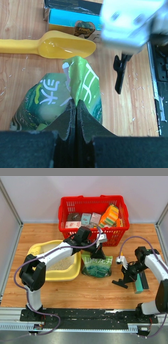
[INFO] the green bag @ <45, 103> z-depth: 16.9 centimeters
[INFO] the spot at pixel <65, 82> depth (from camera): 17.4 centimeters
[INFO] the spot at pixel <13, 87> camera distance: 29.8 centimeters
[INFO] front-most of the spot at pixel <56, 108>, the spot at pixel <138, 125>: the spot at pixel <56, 108>
